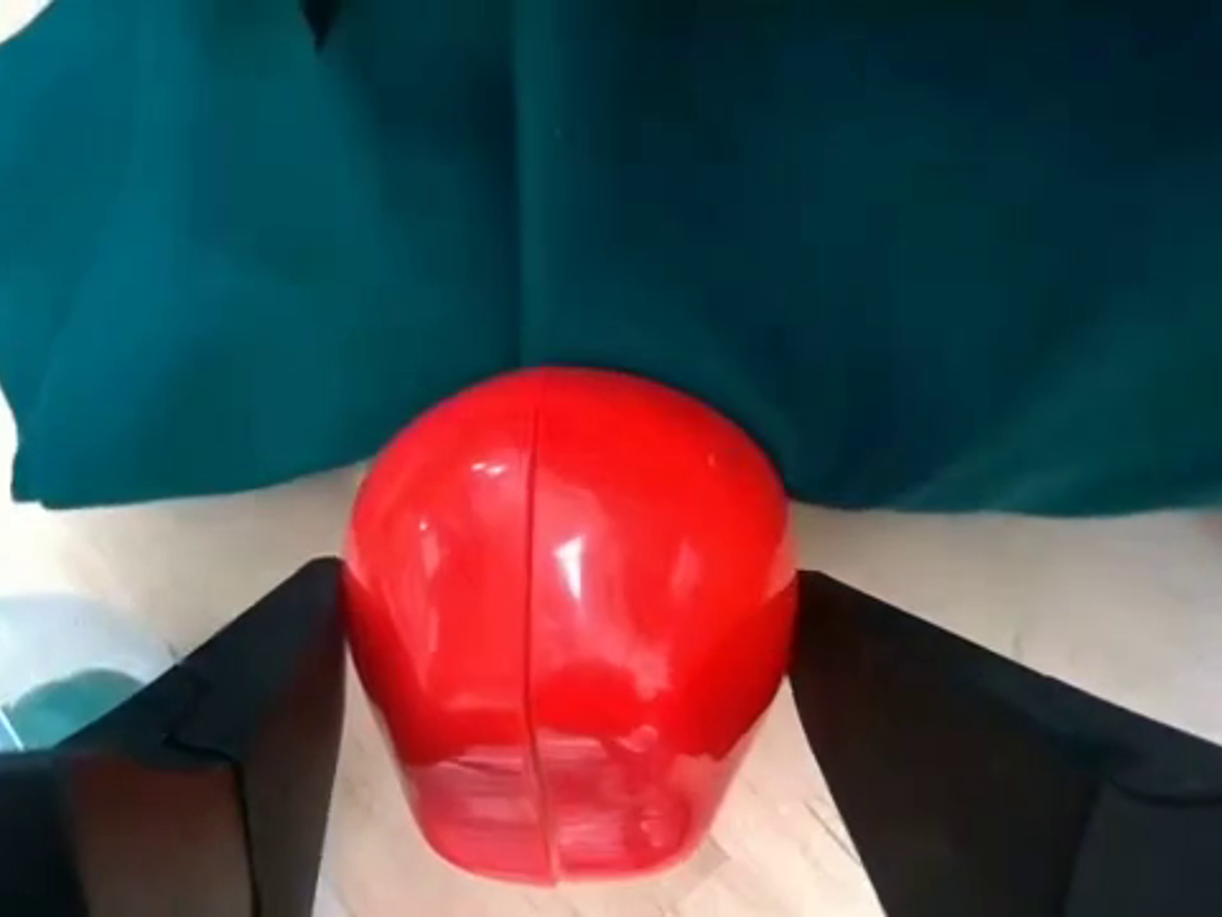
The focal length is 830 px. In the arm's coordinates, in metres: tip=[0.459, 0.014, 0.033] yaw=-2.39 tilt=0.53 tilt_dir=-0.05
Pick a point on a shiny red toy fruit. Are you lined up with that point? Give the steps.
Shiny red toy fruit: at (561, 599)
Where the gripper would land: (574, 603)
Gap right in the image ≈ 0.006 m
Gap up in the image ≈ 0.004 m
Image right, in the arm's axes = (cos(yaw), sin(yaw)) = (cos(-2.39), sin(-2.39)) = (-0.731, -0.683)
Image up, in the arm's axes = (-sin(yaw), cos(yaw)) = (0.683, -0.731)
Move = gap right × image right + gap up × image up = 0.006 × (-0.731, -0.683) + 0.004 × (0.683, -0.731) = (-0.002, -0.007) m
Goal = tip + move = (0.459, 0.014) + (-0.002, -0.007) = (0.457, 0.007) m
Length of the move = √((-0.002)² + (-0.007)²) = 0.007 m
Lined up (within 0.02 m)? 0.007 < 0.02, so yes
